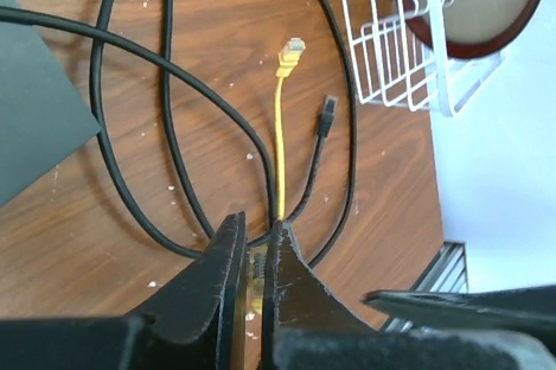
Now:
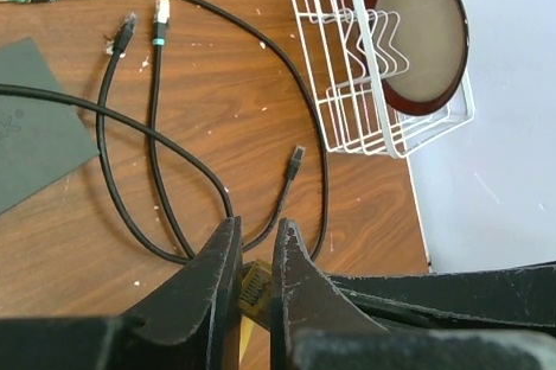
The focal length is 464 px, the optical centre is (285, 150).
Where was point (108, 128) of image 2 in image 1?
[106, 89]
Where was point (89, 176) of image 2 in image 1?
[86, 156]
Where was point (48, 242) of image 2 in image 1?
[37, 250]
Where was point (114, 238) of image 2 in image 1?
[122, 233]
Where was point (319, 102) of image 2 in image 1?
[354, 41]
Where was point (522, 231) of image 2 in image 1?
[545, 184]
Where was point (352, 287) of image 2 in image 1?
moved
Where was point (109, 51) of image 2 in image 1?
out of view
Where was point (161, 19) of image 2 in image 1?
out of view
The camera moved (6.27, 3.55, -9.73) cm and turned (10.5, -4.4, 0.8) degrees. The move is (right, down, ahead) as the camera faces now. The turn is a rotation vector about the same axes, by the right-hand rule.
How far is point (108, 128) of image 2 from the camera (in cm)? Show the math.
Same point in image 1: (106, 89)
Lens distortion: small
With the camera's turn undone = (106, 89) rotated by (-10.5, 4.4, -0.8) degrees = (147, 177)
Parallax in y = 177 − 128 = 49 px
Pixels from centre = 177 − 150 = 27 px
Depth = (focal length × move down − pixels from centre × move ahead) / parallax = (464 × 3.55 − 27 × (-9.73)) / 49 = (1647.2 − (-262.71)) / 49 = 1909.91 / 49 = 39.0 cm
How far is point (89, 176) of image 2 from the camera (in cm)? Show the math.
Same point in image 1: (86, 156)
Lens distortion: small
With the camera's turn undone = (86, 156) rotated by (-10.5, 4.4, -0.8) degrees = (124, 243)
Parallax in y = 243 − 176 = 67 px
Pixels from centre = 243 − 150 = 93 px
Depth = (focal length × move down − pixels from centre × move ahead) / parallax = (464 × 3.55 − 93 × (-9.73)) / 67 = (1647.2 − (-904.89)) / 67 = 2552.09 / 67 = 38.1 cm
